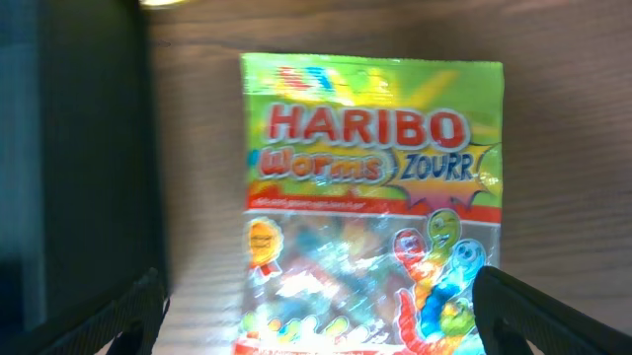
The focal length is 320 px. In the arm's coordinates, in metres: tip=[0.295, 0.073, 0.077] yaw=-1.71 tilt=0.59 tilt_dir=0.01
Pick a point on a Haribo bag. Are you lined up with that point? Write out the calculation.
Haribo bag: pixel (371, 231)
Going straight down, the gripper lands at: (326, 265)
Offset right in the image ≈ 0.023 m
Offset up in the image ≈ 0.017 m
Image right, in the arm's axes = (cos(yaw), sin(yaw)) = (cos(-1.71), sin(-1.71)) = (-0.139, -0.990)
Image up, in the arm's axes = (-sin(yaw), cos(yaw)) = (0.990, -0.139)
Move = offset right · image right + offset up · image up = 0.023 · (-0.139, -0.990) + 0.017 · (0.990, -0.139) = (0.014, -0.025) m
Goal = tip + move = (0.295, 0.073) + (0.014, -0.025) = (0.309, 0.048) m
Length of the move = √(0.014² + (-0.025)²) = 0.029 m
Lined up (within 0.02 m)? 0.029 ≥ 0.02, so no
